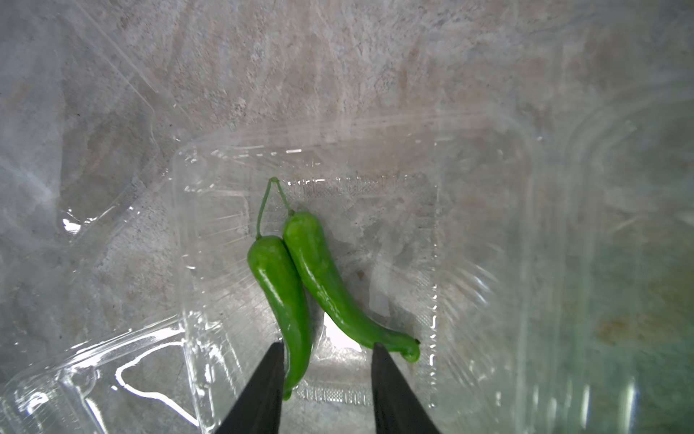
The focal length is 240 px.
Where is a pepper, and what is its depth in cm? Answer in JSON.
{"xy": [304, 237], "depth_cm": 12.8}
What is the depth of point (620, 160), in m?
0.12
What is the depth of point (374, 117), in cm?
13.7
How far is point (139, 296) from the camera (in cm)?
17.7
